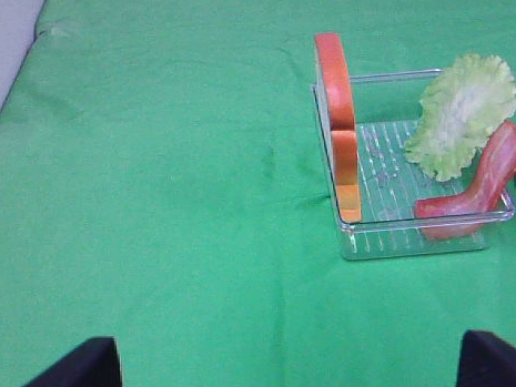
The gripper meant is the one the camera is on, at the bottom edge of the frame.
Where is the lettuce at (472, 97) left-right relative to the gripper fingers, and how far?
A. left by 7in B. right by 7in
B.
